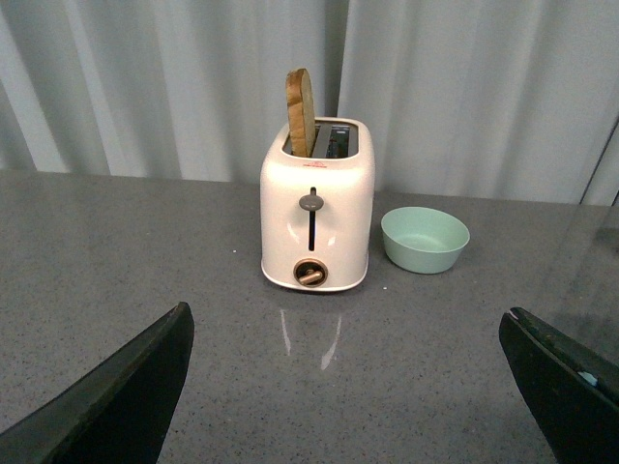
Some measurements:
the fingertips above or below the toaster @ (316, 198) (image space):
below
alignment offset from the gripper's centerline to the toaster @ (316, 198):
left 0.1 cm, down 8.8 cm
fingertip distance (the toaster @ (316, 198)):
28.6 cm
